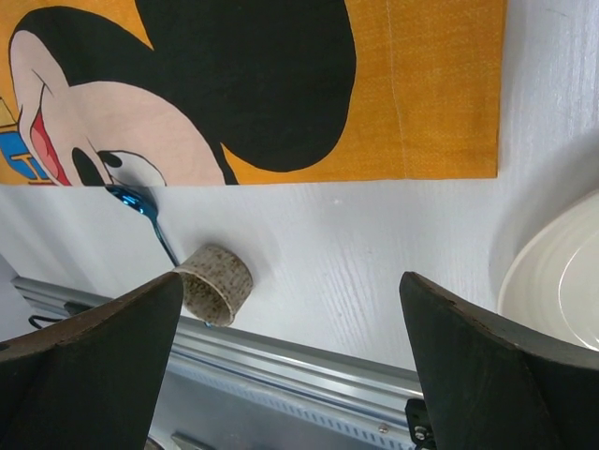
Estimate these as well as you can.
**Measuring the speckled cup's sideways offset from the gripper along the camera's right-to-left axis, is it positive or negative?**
Positive.

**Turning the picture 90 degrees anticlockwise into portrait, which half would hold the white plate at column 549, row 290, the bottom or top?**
Top.

